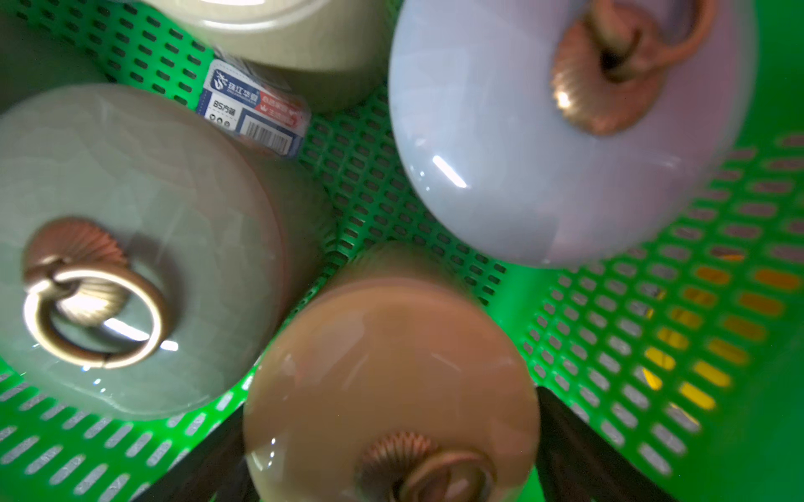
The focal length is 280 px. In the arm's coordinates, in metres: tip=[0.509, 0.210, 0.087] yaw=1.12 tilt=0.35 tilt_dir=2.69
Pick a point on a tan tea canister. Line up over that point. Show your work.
Tan tea canister: at (391, 369)
Where the gripper would land: (398, 406)
Gap right in the picture ≈ -0.002 m
Gap up in the picture ≈ 0.027 m
Picture right, in the arm's axes = (cos(yaw), sin(yaw)) = (cos(1.12), sin(1.12)) = (0.436, 0.900)
Picture up, in the arm's axes = (-sin(yaw), cos(yaw)) = (-0.900, 0.436)
Move = gap right × picture right + gap up × picture up = -0.002 × (0.436, 0.900) + 0.027 × (-0.900, 0.436) = (-0.025, 0.010) m
New position = tip + move = (0.509, 0.210) + (-0.025, 0.010) = (0.484, 0.220) m
Distance to move = √((-0.025)² + 0.010²) = 0.027 m
Lined up before the move (within 0.02 m)? 0.027 ≥ 0.02, so no
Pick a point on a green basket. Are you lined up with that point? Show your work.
Green basket: at (652, 326)
Where the gripper would land: (398, 406)
Gap right in the picture ≈ 0.087 m
Gap up in the picture ≈ 0.024 m
Picture right, in the arm's axes = (cos(yaw), sin(yaw)) = (cos(1.12), sin(1.12)) = (0.436, 0.900)
Picture up, in the arm's axes = (-sin(yaw), cos(yaw)) = (-0.900, 0.436)
Move = gap right × picture right + gap up × picture up = 0.087 × (0.436, 0.900) + 0.024 × (-0.900, 0.436) = (0.016, 0.089) m
New position = tip + move = (0.509, 0.210) + (0.016, 0.089) = (0.525, 0.299) m
Distance to move = √(0.016² + 0.089²) = 0.090 m
Lined up (within 0.02 m)? 0.090 ≥ 0.02, so no
